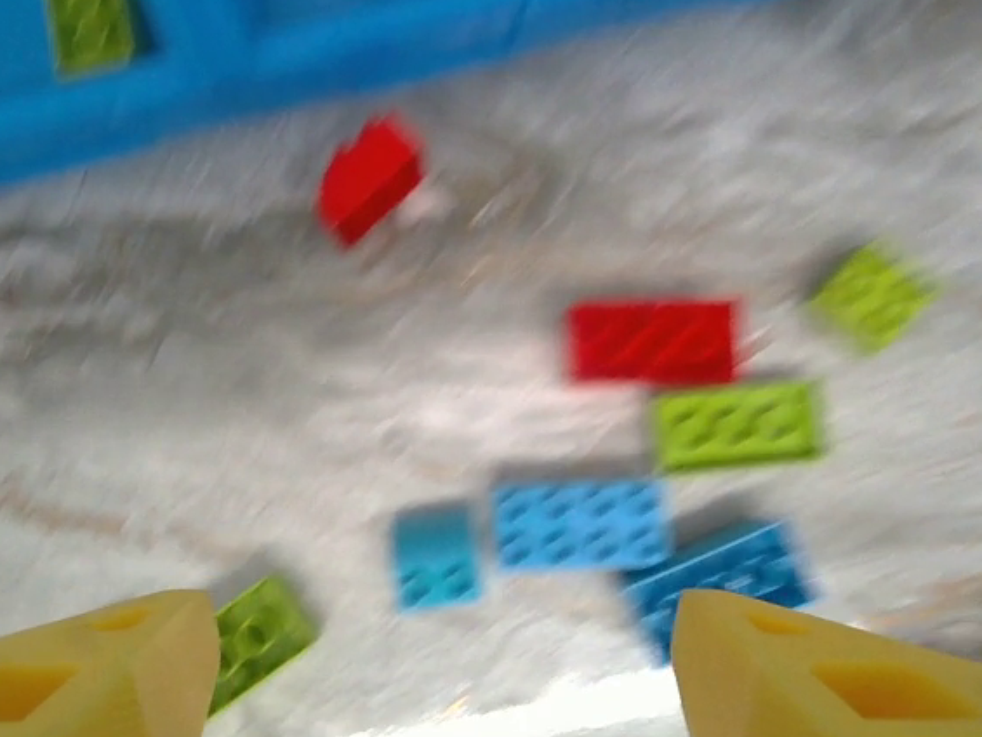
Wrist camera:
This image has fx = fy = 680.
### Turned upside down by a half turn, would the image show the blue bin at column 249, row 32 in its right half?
Yes.

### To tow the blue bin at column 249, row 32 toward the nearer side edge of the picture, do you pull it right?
No.

